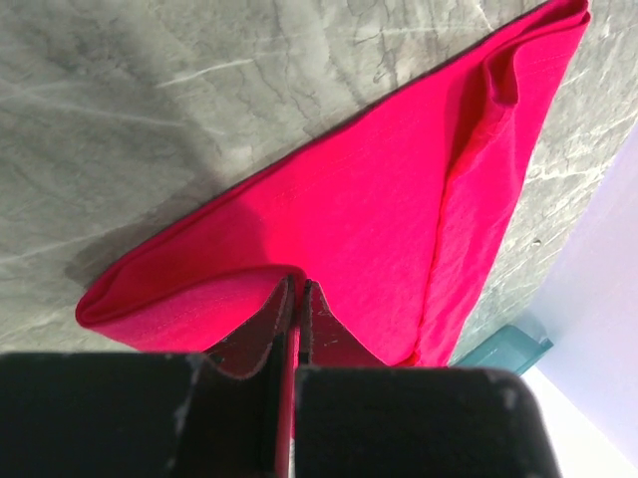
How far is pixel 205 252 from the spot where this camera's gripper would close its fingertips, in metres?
0.049

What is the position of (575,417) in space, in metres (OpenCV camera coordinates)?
(0.604, 0.413, 0.903)

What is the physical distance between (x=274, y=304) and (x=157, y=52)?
3.09 inches

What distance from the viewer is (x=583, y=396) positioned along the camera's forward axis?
0.850m

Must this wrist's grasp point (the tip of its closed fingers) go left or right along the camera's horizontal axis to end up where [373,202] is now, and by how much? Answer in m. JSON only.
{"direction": "right", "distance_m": 0.037}

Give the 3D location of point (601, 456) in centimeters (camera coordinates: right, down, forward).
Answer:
(63.1, 47.8, 85.9)

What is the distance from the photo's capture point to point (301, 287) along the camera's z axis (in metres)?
0.136

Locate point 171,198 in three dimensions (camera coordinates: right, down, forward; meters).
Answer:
(-0.054, -0.016, 0.145)

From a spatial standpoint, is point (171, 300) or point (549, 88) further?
point (549, 88)

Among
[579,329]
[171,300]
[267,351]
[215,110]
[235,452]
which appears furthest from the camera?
[579,329]

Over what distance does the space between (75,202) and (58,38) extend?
0.051 meters

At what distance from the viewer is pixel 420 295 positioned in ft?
1.203

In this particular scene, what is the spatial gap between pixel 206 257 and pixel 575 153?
1.111 feet

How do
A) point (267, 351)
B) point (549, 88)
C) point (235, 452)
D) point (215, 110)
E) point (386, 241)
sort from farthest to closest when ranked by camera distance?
point (386, 241)
point (549, 88)
point (215, 110)
point (267, 351)
point (235, 452)

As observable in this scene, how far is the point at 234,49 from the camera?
0.392 ft

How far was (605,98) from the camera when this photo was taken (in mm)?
296

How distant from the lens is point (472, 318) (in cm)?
58.2

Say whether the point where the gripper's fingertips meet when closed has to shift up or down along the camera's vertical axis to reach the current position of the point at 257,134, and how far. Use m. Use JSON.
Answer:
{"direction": "up", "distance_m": 0.058}

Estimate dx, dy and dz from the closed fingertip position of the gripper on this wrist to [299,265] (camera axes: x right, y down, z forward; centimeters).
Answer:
(-0.4, -0.4, 6.9)

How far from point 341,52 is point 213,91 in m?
0.049

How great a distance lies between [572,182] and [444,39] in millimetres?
313

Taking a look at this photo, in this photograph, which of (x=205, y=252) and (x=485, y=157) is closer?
(x=205, y=252)

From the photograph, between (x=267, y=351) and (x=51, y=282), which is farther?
(x=51, y=282)

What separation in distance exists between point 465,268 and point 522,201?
0.080m

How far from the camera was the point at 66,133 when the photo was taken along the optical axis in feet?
0.361

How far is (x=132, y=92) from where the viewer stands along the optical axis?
11.2cm

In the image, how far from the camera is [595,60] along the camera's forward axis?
0.248 meters
